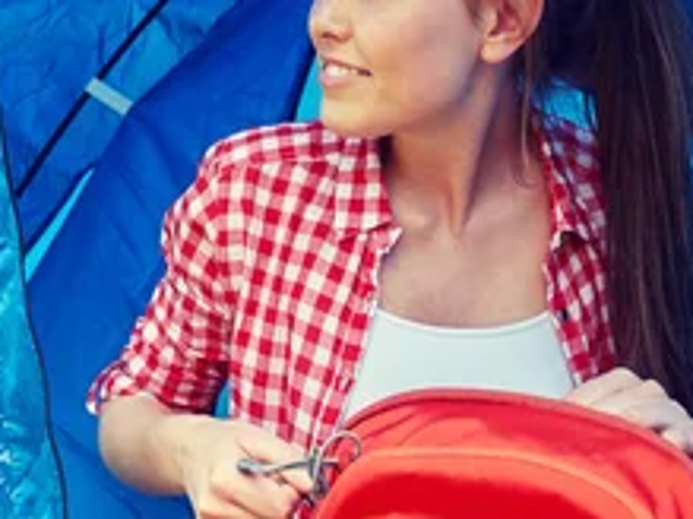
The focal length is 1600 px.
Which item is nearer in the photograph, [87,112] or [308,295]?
[308,295]

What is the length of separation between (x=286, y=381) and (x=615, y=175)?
1.07 feet

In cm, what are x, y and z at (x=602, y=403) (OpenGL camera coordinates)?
(17, -10, -109)

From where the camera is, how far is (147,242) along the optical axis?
176 cm

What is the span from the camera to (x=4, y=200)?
124 cm

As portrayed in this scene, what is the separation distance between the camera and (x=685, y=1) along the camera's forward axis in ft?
4.55

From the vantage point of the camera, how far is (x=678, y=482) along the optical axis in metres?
0.94

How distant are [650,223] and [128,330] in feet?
2.23

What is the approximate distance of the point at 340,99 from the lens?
123cm

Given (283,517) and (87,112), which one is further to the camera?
(87,112)

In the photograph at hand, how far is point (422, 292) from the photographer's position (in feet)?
4.30

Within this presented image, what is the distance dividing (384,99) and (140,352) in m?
0.30

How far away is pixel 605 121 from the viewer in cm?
136

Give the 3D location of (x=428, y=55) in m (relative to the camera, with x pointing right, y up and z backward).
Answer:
(0.06, 0.16, -1.24)

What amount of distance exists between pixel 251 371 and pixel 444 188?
227 mm

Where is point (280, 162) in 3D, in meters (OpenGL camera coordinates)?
(-0.06, 0.08, -1.32)

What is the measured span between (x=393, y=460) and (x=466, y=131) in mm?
460

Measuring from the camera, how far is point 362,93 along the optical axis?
1227 millimetres

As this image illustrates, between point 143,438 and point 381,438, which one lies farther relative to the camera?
point 143,438

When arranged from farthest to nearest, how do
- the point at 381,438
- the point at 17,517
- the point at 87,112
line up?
the point at 87,112
the point at 17,517
the point at 381,438

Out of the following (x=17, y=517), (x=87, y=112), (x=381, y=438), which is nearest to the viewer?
(x=381, y=438)

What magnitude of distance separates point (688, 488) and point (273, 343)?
0.44 meters

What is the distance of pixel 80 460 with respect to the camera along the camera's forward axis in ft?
5.80
